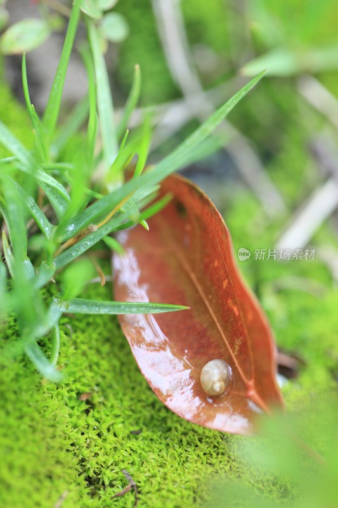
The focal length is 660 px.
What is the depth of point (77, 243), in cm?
13.5
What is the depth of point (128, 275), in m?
0.151
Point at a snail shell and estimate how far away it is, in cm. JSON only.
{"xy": [215, 377], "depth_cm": 13.2}
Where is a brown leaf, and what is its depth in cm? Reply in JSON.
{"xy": [210, 316], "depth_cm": 14.2}
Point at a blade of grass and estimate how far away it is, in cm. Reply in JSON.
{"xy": [158, 169], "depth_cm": 13.0}
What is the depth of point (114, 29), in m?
0.173
